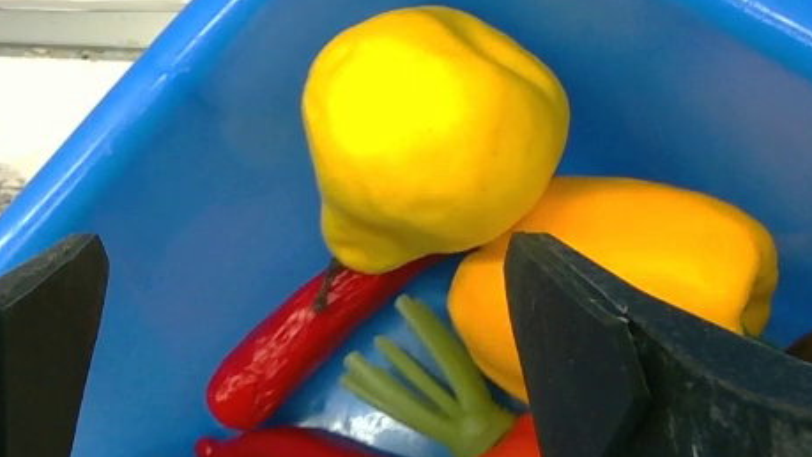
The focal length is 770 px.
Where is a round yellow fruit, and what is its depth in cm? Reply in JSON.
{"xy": [432, 105], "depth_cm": 17.9}
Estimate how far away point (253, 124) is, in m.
0.216
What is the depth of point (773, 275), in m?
0.201
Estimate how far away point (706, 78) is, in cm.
17.2
